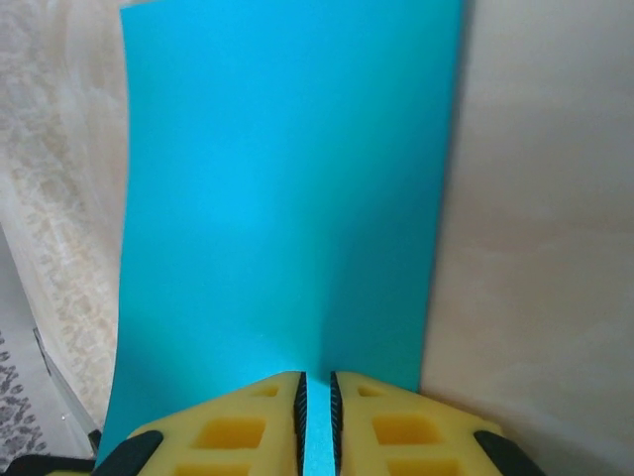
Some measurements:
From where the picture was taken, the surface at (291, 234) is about 9 cm away.
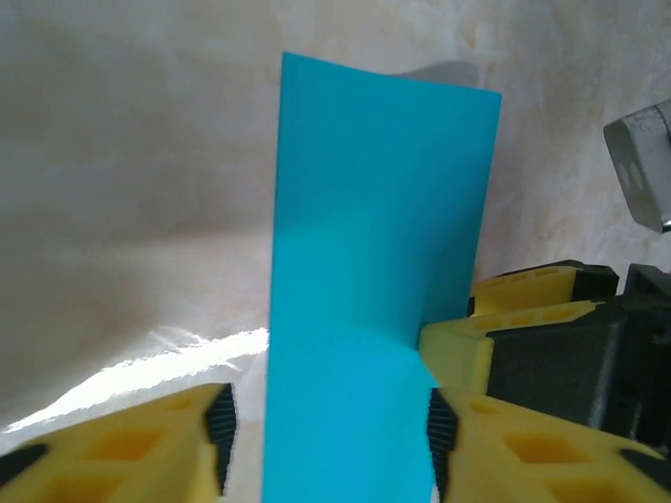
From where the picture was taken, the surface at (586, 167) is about 27 cm away.
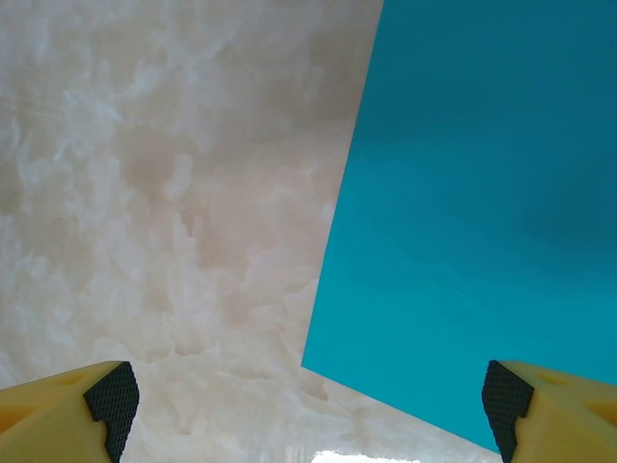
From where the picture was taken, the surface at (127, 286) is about 21 cm away.
